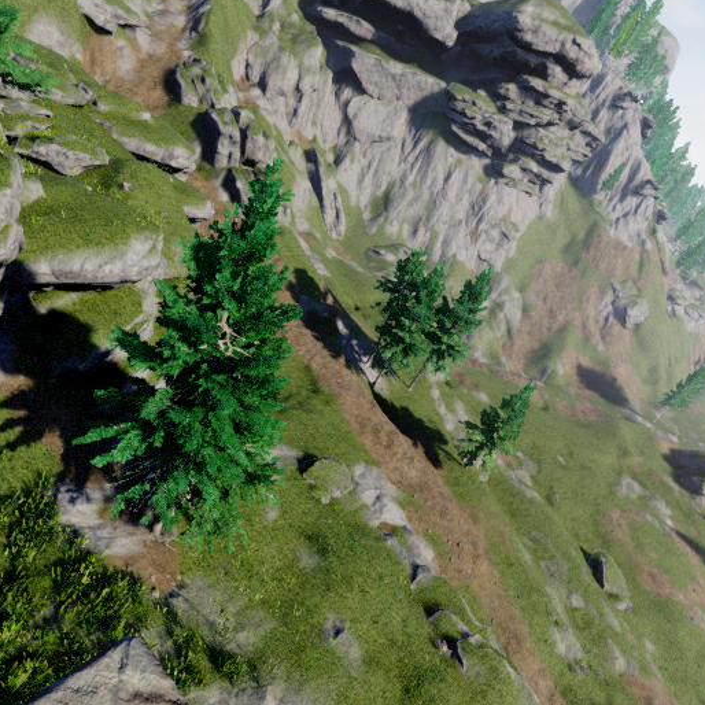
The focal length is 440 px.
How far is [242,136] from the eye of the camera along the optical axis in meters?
44.2

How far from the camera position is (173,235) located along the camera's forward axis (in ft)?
87.5

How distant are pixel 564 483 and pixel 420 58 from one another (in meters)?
70.0

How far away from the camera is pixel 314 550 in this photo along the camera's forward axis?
21521mm

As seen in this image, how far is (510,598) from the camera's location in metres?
30.9

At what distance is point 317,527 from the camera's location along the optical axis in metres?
22.7

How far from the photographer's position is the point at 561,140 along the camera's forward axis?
76.1 metres

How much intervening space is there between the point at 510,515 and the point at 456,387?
19397 millimetres

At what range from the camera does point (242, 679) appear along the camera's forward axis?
14911 mm

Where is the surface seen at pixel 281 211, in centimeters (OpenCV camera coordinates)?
(-766, -1533, 4684)

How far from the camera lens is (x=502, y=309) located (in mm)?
77868

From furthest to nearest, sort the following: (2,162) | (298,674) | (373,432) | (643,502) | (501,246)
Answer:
(501,246), (643,502), (373,432), (298,674), (2,162)

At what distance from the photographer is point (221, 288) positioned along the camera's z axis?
10196mm

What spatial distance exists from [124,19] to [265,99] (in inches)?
873

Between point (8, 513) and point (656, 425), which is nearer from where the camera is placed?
point (8, 513)

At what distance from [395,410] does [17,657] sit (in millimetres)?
33512

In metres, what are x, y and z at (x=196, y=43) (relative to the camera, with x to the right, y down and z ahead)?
(-19.03, -37.90, 51.89)

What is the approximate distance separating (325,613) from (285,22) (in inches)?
3144

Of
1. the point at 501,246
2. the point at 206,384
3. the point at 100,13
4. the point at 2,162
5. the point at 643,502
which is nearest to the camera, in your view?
the point at 206,384

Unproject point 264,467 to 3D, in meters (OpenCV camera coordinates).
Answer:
(-3.18, 4.08, 15.94)

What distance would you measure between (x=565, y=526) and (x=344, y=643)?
36215 millimetres

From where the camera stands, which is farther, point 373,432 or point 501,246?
point 501,246

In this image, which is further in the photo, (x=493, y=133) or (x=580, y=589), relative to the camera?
(x=493, y=133)
